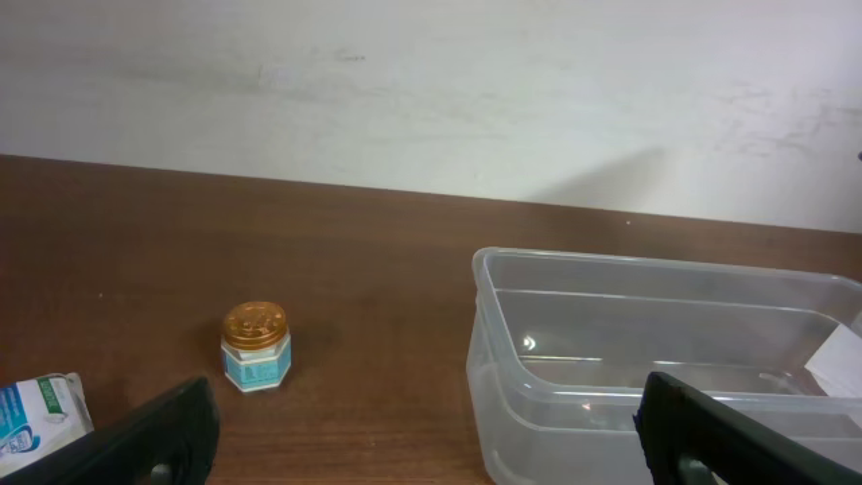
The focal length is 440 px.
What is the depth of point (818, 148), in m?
0.667
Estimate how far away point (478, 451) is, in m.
0.281
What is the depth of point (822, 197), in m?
0.711
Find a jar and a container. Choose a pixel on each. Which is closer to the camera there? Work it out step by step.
Jar: pixel (256, 336), depth ≈ 27.5 cm
Container: pixel (590, 321), depth ≈ 35.0 cm
Comparison: 27.5 < 35.0
Answer: jar
